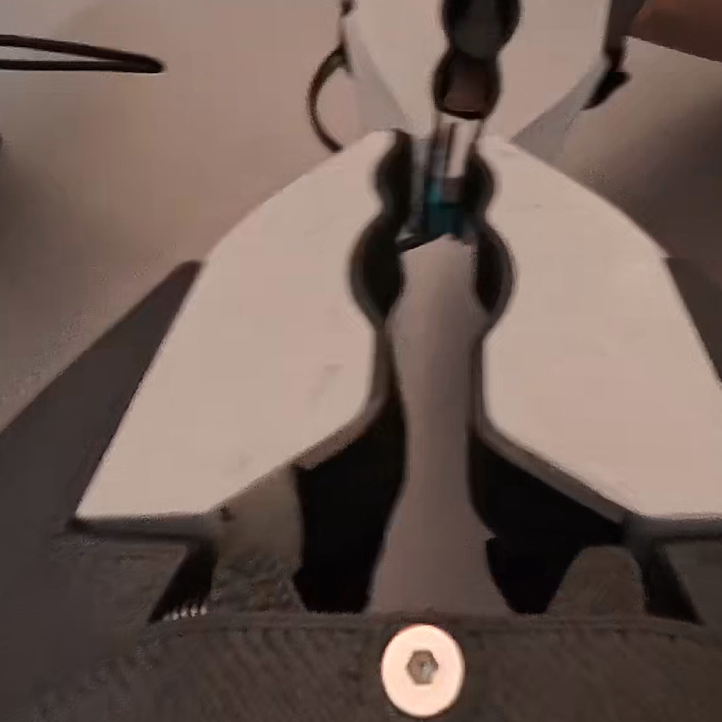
the point at 450,196 camera depth:
13.6 centimeters
the point at 210,241 depth from viewpoint:
34.4 centimeters
the point at 644,602–the point at 450,149 distance:
9.9 centimeters
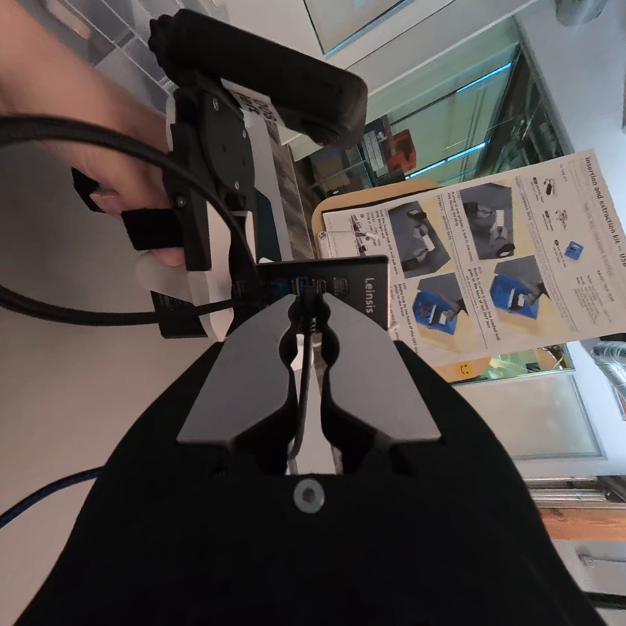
the point at 290,4 camera depth:
220.8 centimeters
the point at 431,58 depth from viewpoint:
249.6 centimeters
the point at 417,49–the point at 372,10 distance:
53.0 centimeters
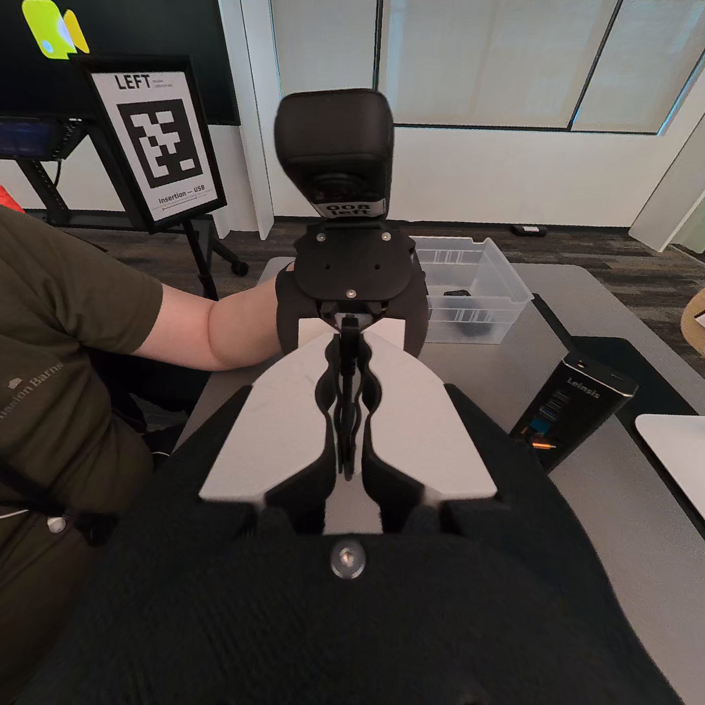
the point at 688,23 camera depth:
196.5 centimeters
the point at 621,215 depth from viewpoint:
271.5 centimeters
the point at 621,215–the point at 688,23 distance:
121.8 centimeters
